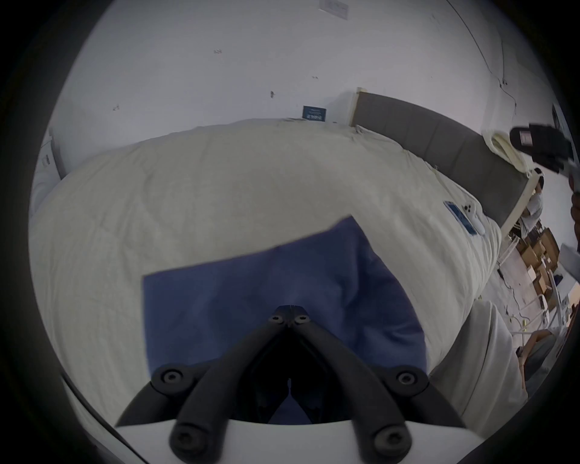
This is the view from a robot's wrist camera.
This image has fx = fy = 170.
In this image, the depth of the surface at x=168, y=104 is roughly 62.2 centimetres.
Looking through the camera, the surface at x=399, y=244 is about 25.6 centimetres away.
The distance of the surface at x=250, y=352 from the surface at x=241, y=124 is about 94.0 centimetres.
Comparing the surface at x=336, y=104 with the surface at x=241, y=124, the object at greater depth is the surface at x=336, y=104.
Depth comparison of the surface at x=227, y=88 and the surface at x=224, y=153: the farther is the surface at x=227, y=88.
